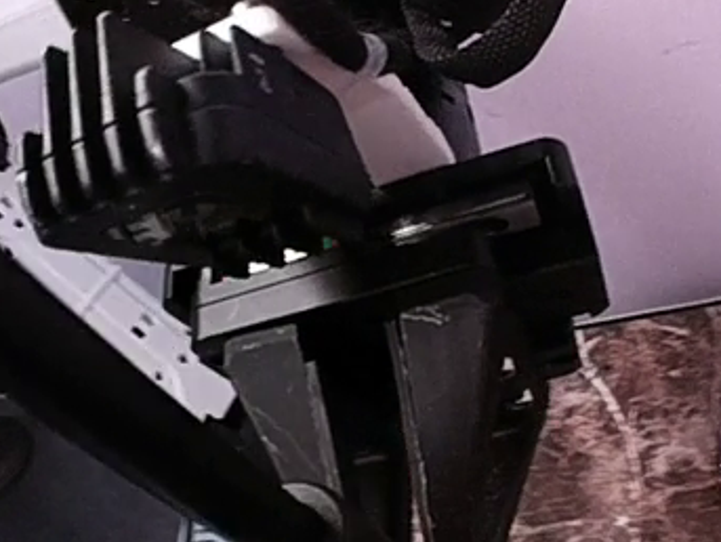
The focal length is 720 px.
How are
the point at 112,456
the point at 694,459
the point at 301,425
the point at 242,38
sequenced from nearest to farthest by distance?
the point at 112,456
the point at 242,38
the point at 301,425
the point at 694,459

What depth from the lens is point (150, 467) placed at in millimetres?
68

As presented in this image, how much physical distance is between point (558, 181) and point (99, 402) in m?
0.108

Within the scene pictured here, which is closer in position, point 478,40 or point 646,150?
point 478,40

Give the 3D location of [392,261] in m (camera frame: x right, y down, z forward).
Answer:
(0.006, -0.002, 0.145)

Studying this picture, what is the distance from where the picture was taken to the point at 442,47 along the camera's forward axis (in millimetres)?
183

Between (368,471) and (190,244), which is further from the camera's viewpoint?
(368,471)

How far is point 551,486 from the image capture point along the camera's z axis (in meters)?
0.477

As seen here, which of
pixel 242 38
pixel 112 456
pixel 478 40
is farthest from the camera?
pixel 478 40

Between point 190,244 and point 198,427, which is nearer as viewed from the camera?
point 198,427

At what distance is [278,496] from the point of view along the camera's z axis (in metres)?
0.086

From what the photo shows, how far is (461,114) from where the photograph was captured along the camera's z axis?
0.189 meters

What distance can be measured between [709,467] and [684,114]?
0.262 metres

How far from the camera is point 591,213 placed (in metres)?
0.572

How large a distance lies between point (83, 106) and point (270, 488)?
0.051 meters

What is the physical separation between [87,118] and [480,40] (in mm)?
123

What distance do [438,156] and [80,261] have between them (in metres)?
0.282

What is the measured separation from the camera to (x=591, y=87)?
508 mm

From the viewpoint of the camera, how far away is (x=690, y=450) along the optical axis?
1.536 ft

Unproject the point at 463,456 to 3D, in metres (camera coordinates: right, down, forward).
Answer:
(0.019, 0.034, 0.130)

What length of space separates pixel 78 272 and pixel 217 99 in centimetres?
32.4

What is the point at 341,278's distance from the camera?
0.147 meters

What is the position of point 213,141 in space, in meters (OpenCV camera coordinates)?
(-0.016, -0.015, 0.079)
